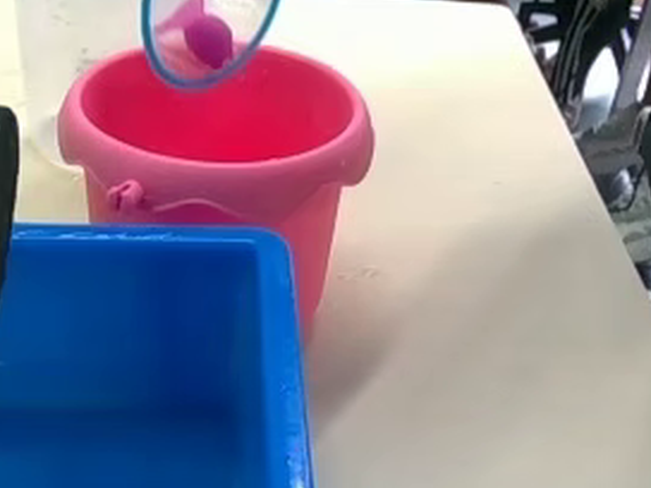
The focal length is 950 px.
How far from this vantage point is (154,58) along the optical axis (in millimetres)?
311

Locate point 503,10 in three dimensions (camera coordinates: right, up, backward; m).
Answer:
(0.121, 0.159, -0.636)

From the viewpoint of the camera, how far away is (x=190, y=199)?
288 millimetres

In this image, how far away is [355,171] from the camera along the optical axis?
1.024 ft

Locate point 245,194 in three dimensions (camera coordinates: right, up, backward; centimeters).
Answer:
(-2.5, 1.5, -29.0)

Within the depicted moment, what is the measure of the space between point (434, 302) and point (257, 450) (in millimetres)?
169

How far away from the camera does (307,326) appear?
35.7 centimetres

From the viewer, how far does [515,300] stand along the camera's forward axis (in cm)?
38.7

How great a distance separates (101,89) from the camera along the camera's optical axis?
33.5cm

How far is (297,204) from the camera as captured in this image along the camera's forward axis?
302mm

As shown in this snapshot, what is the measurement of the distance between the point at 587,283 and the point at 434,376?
0.090 metres

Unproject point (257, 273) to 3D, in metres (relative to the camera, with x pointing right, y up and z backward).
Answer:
(-0.019, -0.008, -0.264)

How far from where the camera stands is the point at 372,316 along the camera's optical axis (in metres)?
0.372

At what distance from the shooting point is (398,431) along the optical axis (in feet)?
1.060

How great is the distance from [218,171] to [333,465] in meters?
0.101
